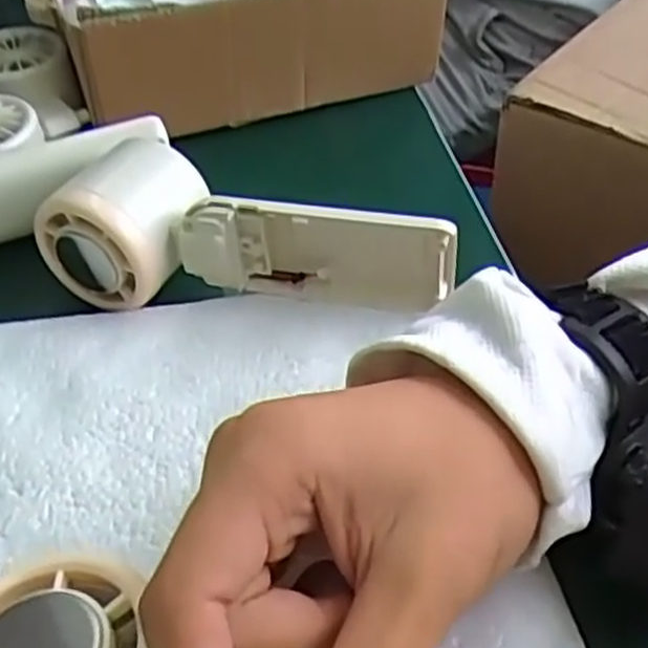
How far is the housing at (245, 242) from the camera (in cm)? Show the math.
Edges: (34, 227), (456, 227)
True size ~ 17.0 cm
Apparent size = 456 - 34 = 422 px
Focal length ~ 820 px
Distance = focal length * true size / apparent size = 820 * 17.0 / 422 = 33.0 cm
